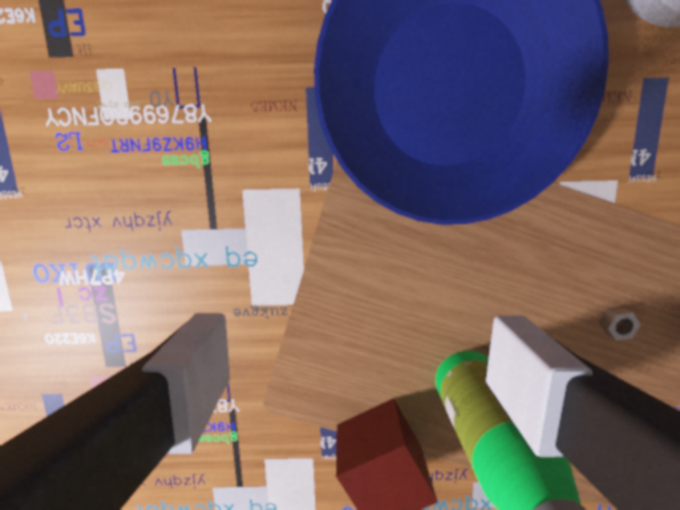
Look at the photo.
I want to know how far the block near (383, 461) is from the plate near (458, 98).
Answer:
About 9.2 inches
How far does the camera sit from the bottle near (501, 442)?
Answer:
About 7.1 inches
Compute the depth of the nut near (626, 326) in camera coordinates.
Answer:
About 10.2 inches
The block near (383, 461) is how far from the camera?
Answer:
About 9.1 inches
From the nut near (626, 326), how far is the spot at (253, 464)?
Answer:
About 11.8 inches
